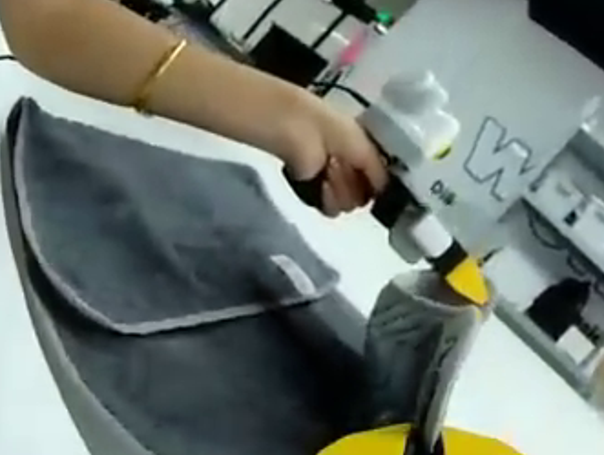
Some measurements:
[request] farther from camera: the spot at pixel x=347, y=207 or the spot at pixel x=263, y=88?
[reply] spot at pixel x=347, y=207
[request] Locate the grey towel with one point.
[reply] x=154, y=273
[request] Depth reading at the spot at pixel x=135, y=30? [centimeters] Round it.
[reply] 23
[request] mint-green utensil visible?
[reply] No
